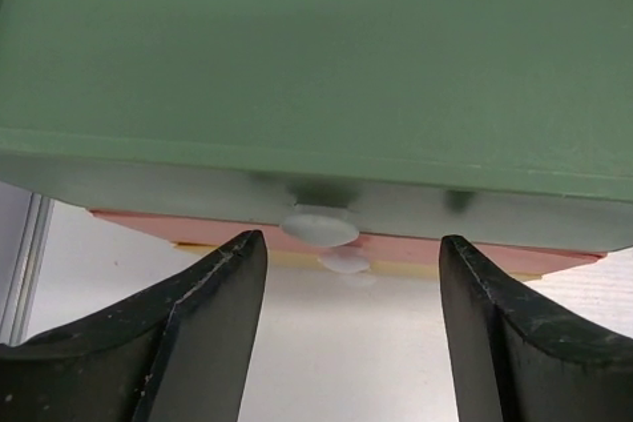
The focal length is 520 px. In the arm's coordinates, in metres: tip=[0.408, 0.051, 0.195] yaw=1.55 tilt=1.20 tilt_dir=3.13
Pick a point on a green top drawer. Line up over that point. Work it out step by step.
Green top drawer: pixel (475, 49)
Going straight down, the gripper lands at: (350, 246)
Gap right in the picture ≈ 0.029 m
Gap up in the picture ≈ 0.036 m
Picture right, in the arm's axes = (cos(yaw), sin(yaw)) = (cos(1.55), sin(1.55)) = (0.021, 1.000)
Picture up, in the arm's axes = (-sin(yaw), cos(yaw)) = (-1.000, 0.021)
Move = gap right · picture right + gap up · picture up = 0.029 · (0.021, 1.000) + 0.036 · (-1.000, 0.021) = (-0.035, 0.030) m
Goal = tip + move = (0.408, 0.051) + (-0.035, 0.030) = (0.373, 0.081) m
Length of the move = √((-0.035)² + 0.030²) = 0.046 m
Lined up before the move (within 0.02 m)? 0.046 ≥ 0.02, so no
